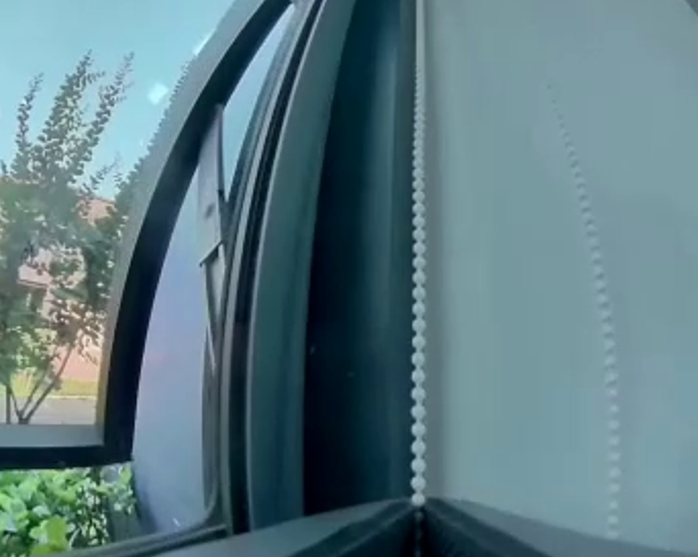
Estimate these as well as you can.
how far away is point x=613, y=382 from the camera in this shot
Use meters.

I'd estimate 0.11 m.

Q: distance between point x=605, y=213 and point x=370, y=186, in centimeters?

About 13 cm.

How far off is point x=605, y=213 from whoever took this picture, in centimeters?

13 cm, roughly.

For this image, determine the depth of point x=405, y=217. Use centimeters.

18 cm from the camera.

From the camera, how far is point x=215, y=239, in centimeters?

That's 22 cm.

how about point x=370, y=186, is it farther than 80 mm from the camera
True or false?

True

